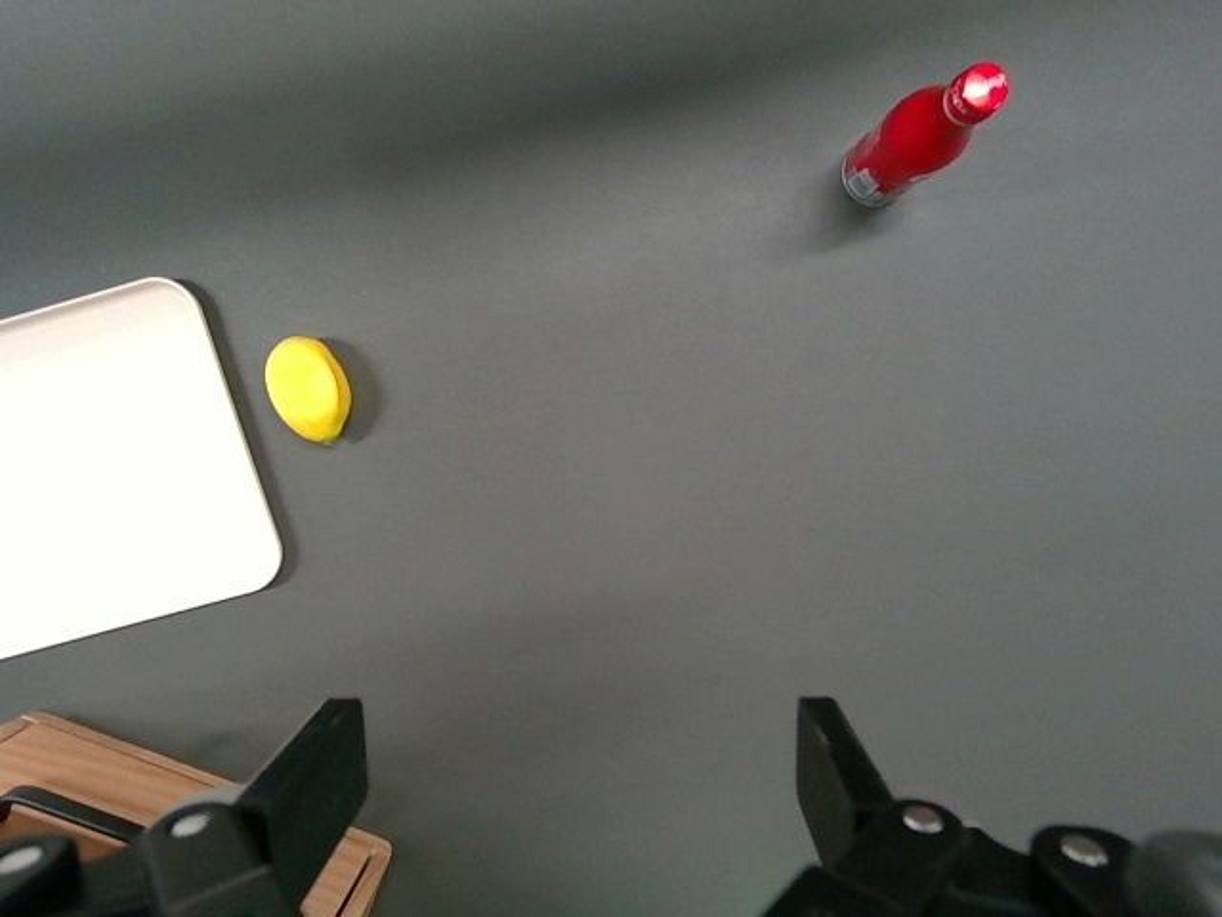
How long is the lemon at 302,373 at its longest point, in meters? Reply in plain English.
Along its longest axis, the lemon at 302,373 measures 0.083 metres.
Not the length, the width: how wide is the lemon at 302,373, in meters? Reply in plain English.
The width of the lemon at 302,373 is 0.059 metres.
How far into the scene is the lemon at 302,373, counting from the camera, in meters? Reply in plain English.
The distance from the camera to the lemon at 302,373 is 0.570 metres.
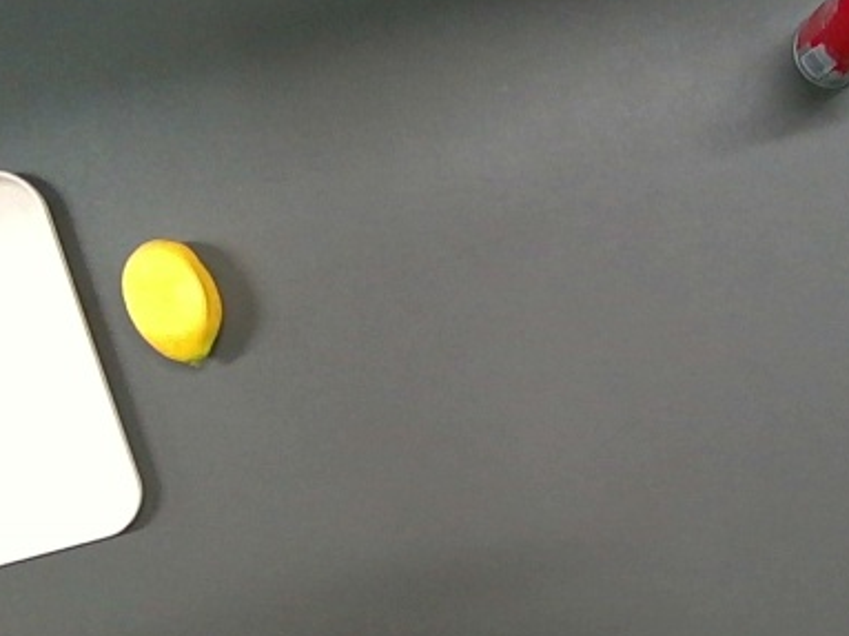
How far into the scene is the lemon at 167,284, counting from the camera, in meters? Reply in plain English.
The distance from the camera to the lemon at 167,284 is 0.568 metres.
